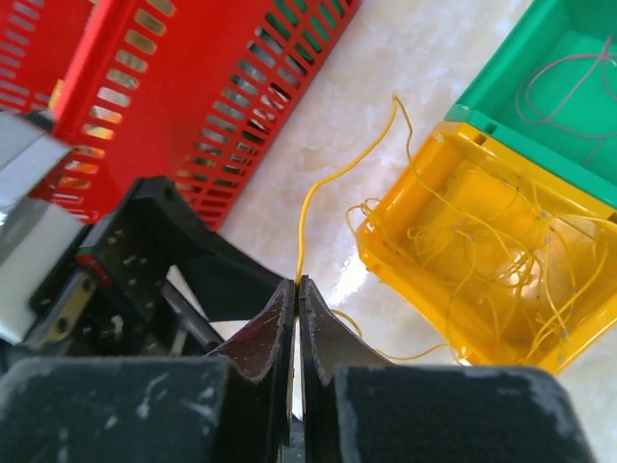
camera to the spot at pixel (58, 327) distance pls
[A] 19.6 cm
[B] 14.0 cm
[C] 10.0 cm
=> B
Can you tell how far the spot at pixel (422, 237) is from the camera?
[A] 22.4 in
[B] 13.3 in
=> B
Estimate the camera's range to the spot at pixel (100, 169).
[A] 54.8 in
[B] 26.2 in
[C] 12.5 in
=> C
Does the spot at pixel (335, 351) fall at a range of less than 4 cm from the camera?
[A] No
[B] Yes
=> A
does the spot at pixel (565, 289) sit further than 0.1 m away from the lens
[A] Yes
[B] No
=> A
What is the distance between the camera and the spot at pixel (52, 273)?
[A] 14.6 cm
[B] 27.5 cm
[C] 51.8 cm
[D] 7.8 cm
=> A
